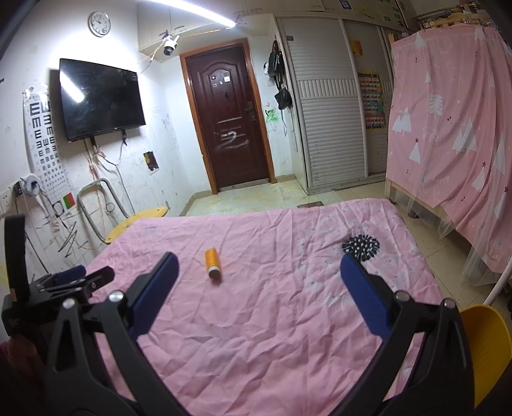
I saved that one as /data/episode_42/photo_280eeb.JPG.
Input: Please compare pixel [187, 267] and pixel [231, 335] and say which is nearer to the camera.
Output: The nearer to the camera, of pixel [187, 267] and pixel [231, 335], is pixel [231, 335].
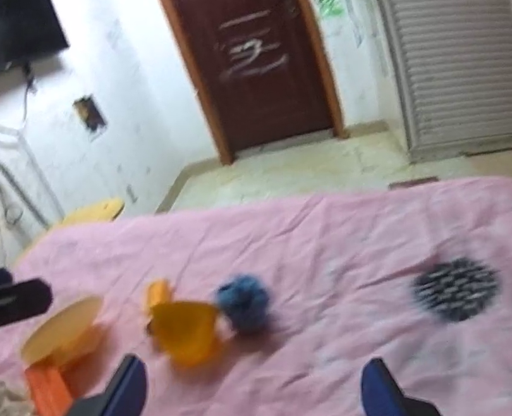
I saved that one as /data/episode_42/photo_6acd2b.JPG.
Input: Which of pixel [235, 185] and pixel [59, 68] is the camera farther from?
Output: Out of pixel [235, 185] and pixel [59, 68], the one further from the camera is pixel [235, 185].
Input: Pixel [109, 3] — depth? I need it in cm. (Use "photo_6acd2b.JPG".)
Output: Pixel [109, 3] lies at roughly 218 centimetres from the camera.
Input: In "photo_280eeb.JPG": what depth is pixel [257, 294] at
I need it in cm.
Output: The estimated depth of pixel [257, 294] from the camera is 20 centimetres.
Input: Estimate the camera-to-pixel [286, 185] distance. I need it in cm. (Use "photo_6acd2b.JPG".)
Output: Seen from the camera, pixel [286, 185] lies at a depth of 222 centimetres.
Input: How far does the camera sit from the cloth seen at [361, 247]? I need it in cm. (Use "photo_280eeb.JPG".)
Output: The camera sees the cloth seen at [361, 247] at a depth of 23 centimetres.
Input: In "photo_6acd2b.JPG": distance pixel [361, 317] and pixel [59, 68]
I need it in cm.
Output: The distance from pixel [361, 317] to pixel [59, 68] is 188 centimetres.
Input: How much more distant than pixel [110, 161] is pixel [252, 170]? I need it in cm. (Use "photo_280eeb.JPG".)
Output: The difference in camera distance, pixel [252, 170] minus pixel [110, 161], is 160 centimetres.
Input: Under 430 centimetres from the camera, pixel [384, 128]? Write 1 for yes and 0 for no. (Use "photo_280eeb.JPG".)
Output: 1
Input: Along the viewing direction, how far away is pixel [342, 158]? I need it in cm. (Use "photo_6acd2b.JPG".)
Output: From the lens, pixel [342, 158] is about 231 centimetres away.
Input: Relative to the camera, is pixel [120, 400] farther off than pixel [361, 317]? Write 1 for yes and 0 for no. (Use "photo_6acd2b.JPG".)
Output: 0
